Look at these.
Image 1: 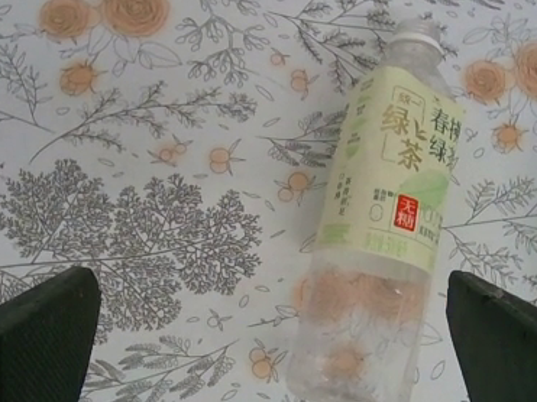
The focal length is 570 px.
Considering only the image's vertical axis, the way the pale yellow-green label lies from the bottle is up.
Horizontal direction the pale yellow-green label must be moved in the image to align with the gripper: left.
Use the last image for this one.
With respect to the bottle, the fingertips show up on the left side of the frame.
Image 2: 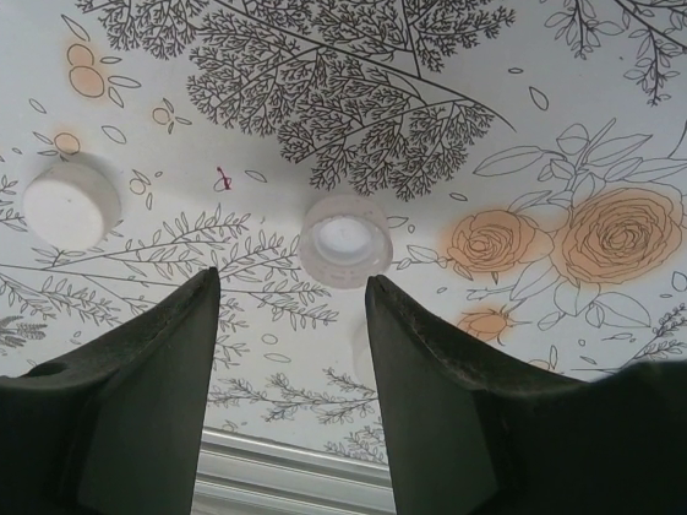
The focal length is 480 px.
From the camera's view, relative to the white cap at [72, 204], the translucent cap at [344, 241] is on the right.
